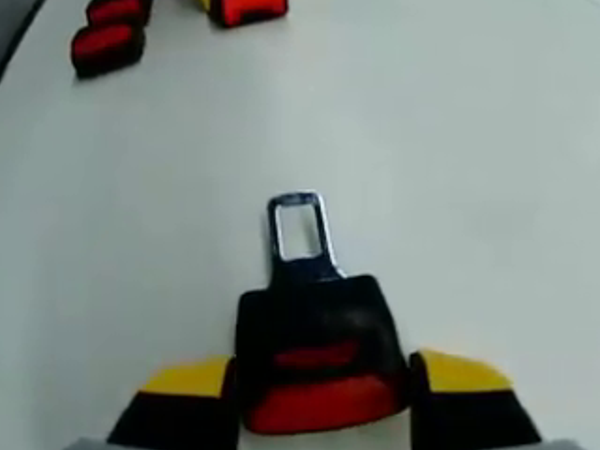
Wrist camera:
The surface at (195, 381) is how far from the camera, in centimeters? 9.3 centimeters
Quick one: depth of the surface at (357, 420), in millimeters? 102 millimeters
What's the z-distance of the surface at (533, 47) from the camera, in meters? 0.229 meters
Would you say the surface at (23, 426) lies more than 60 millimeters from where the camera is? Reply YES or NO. YES
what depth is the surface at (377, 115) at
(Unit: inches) 7.7 inches
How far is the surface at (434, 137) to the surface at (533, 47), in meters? 0.139 meters
